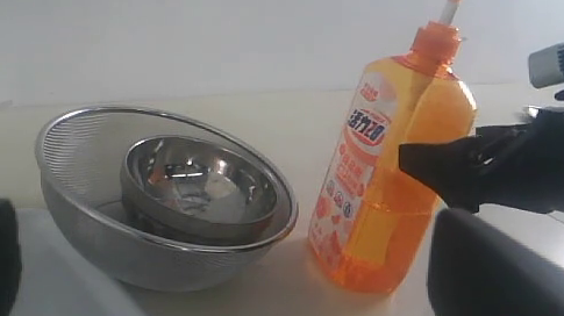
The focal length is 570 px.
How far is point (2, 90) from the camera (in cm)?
66.4
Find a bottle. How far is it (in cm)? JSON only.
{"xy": [372, 213], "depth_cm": 45.5}
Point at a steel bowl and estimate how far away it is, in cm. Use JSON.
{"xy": [83, 145], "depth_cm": 44.9}
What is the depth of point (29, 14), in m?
0.645
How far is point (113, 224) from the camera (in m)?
0.364
